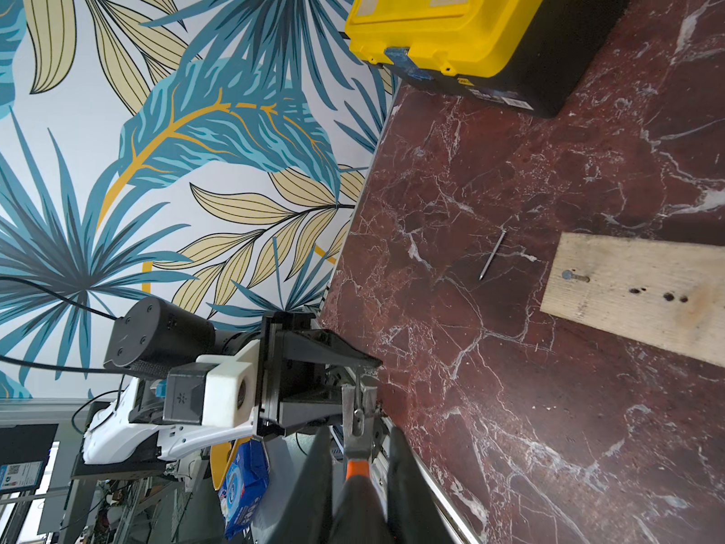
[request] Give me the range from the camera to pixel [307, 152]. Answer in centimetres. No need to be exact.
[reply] Approximately 70 cm.
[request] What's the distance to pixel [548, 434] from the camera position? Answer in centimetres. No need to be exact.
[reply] Approximately 33 cm.
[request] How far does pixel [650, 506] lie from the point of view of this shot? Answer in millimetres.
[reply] Approximately 260 mm.
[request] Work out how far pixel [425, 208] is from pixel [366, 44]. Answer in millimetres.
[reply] Approximately 260 mm.
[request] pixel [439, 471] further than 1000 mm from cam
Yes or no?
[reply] No.
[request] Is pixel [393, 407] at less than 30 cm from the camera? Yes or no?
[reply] No.
